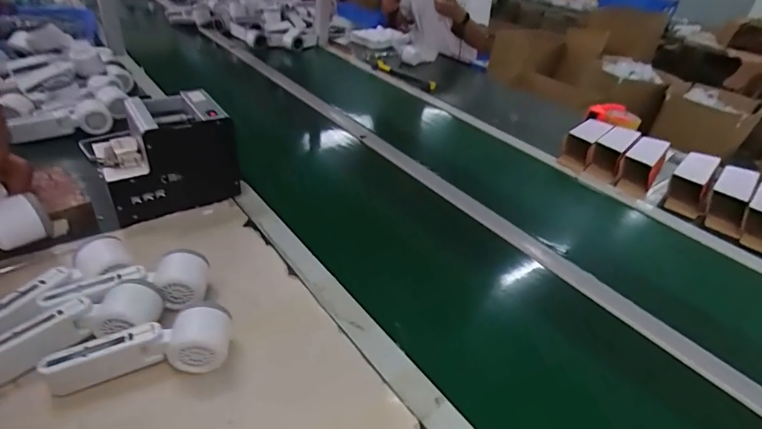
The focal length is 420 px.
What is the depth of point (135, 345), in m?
0.41
